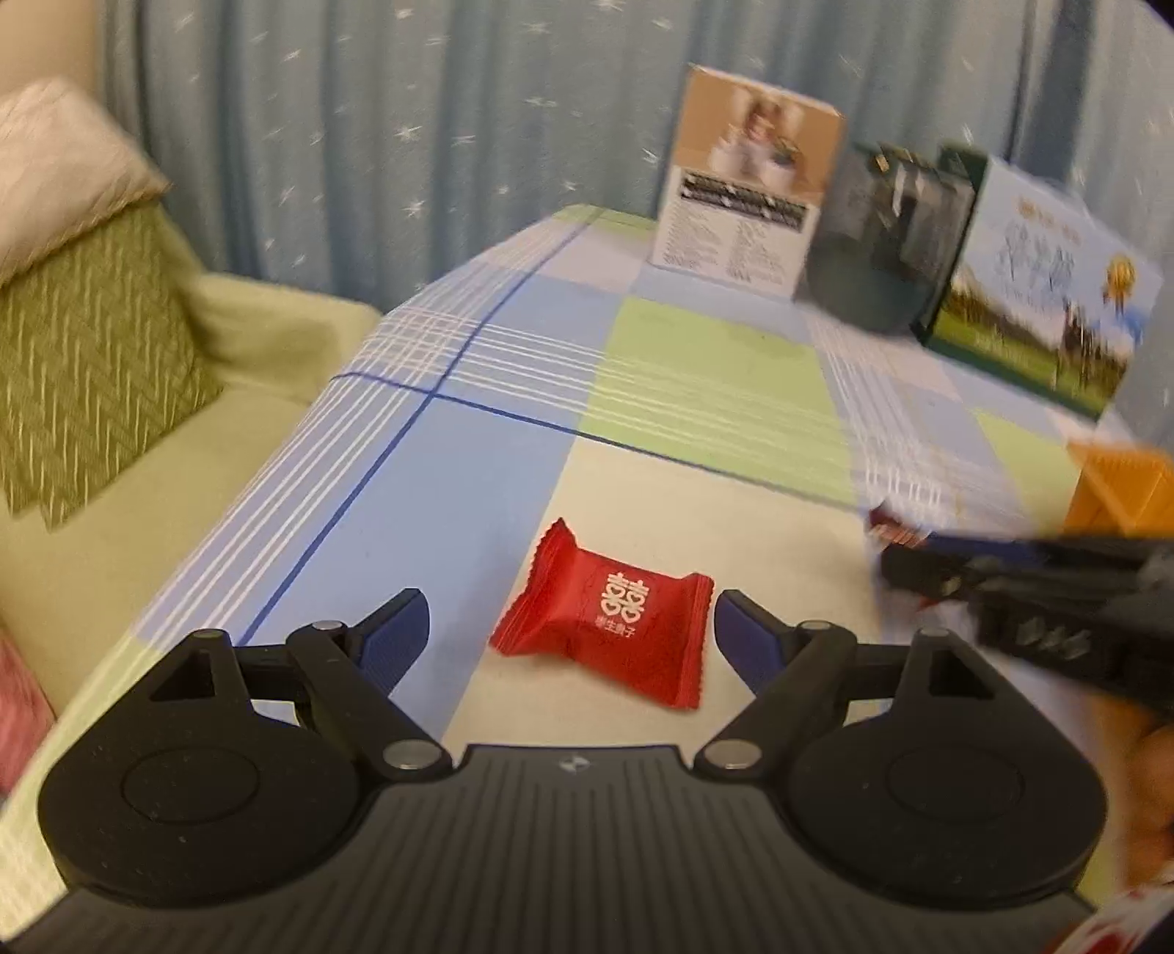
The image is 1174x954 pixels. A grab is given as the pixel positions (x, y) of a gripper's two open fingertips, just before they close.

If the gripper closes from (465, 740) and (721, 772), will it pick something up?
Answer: No

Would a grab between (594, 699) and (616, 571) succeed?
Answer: Yes

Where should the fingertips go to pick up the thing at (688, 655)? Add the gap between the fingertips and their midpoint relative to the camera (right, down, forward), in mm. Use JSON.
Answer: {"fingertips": [[479, 597], [731, 647]], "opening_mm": 87, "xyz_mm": [11, 53, 176]}

